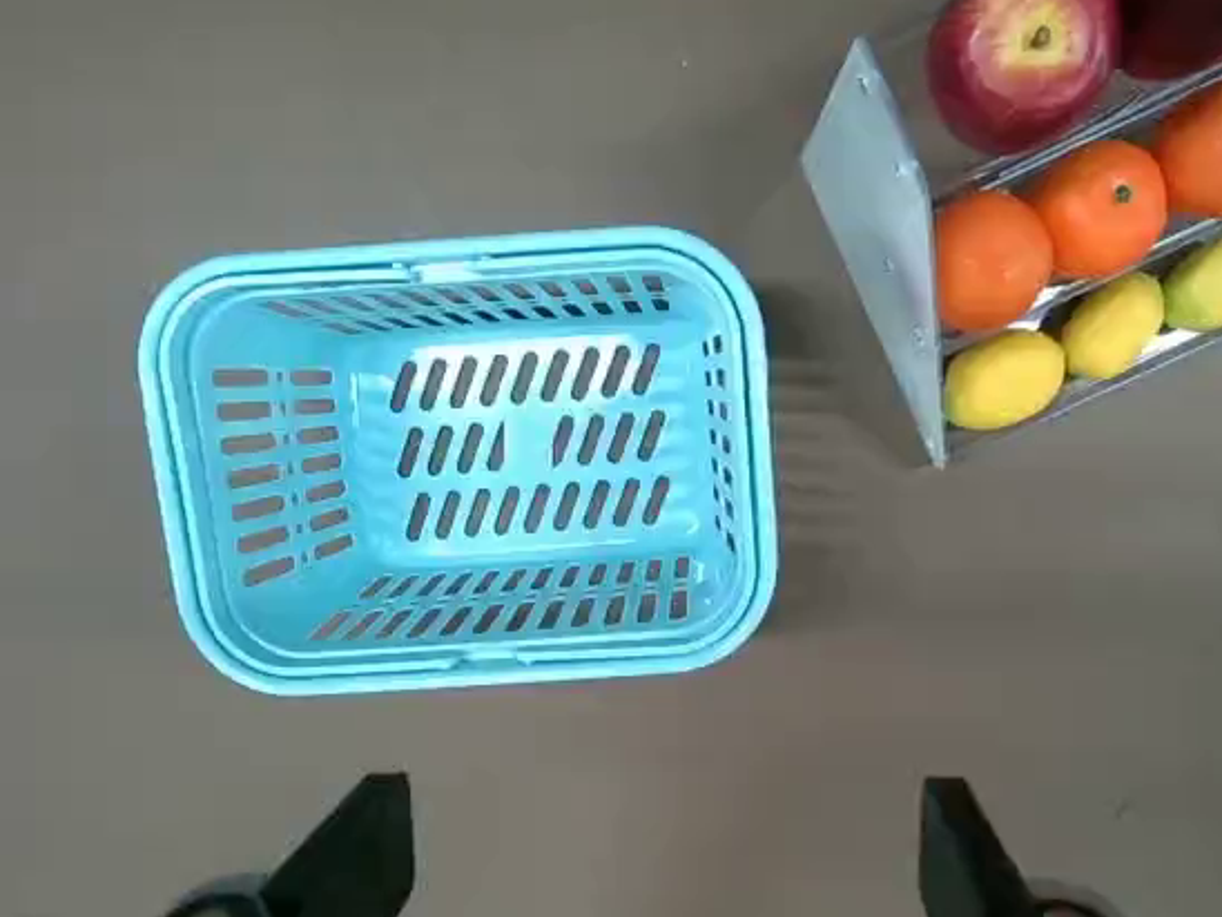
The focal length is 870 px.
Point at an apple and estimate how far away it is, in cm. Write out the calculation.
Position in the image: (1022, 45)
Opposite edges: (926, 58), (1116, 58)
Span in pixels = 1116 - 926 = 190 px
Actual span: about 7.7 cm
Depth = focal length * actual span / span in pixels = 870 * 7.7 / 190 = 35.3 cm
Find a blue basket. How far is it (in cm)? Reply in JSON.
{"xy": [453, 462], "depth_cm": 62.7}
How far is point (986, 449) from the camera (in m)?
0.63
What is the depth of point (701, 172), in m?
0.60
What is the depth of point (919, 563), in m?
0.64
